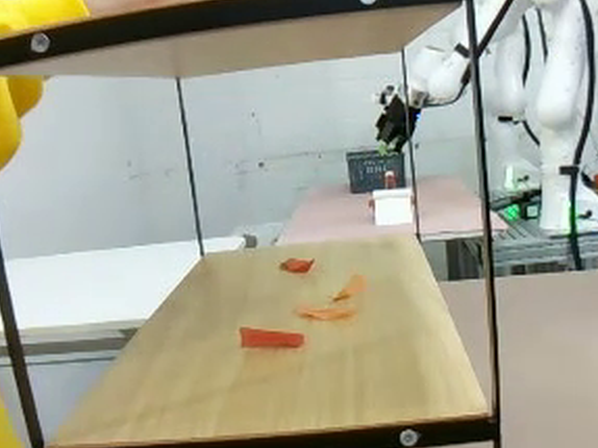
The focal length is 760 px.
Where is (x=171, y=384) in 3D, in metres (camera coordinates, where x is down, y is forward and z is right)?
(0.082, 0.377, -0.065)

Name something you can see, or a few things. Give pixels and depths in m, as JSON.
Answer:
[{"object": "shelf", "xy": [273, 367], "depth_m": 0.383}]

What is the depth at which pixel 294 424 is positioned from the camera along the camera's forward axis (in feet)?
1.026

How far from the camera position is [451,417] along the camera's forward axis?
0.994ft

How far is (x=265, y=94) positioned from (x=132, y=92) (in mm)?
649

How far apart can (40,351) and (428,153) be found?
2.451 meters

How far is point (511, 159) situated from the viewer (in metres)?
2.797

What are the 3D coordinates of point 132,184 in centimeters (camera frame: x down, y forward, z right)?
(-19.5, 355.0, -79.5)

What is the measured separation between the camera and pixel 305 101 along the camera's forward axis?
3.588m

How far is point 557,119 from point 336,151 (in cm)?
173.9

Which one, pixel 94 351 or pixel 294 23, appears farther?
pixel 94 351

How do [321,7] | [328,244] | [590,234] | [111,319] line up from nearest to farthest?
[321,7] → [328,244] → [111,319] → [590,234]

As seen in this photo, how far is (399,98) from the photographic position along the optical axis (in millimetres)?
2230

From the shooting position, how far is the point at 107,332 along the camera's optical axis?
111.6 centimetres

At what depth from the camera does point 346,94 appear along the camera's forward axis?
357.2 centimetres

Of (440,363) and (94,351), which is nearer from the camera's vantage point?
(440,363)

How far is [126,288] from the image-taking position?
51.36 inches

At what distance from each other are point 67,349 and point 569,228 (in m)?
1.327
